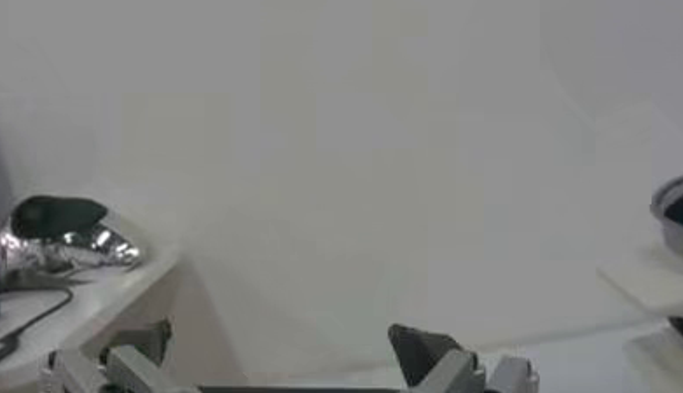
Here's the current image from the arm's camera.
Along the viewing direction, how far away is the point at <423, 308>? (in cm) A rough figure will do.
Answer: Close to 76 cm.
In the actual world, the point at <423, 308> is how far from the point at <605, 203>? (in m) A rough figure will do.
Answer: roughly 0.25 m
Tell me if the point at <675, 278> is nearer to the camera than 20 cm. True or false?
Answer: false
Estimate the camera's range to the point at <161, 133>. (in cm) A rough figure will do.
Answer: Depth: 74 cm.
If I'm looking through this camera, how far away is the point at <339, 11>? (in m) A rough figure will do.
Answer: Depth: 0.71 m.
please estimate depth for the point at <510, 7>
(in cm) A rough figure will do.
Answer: It's 70 cm away.
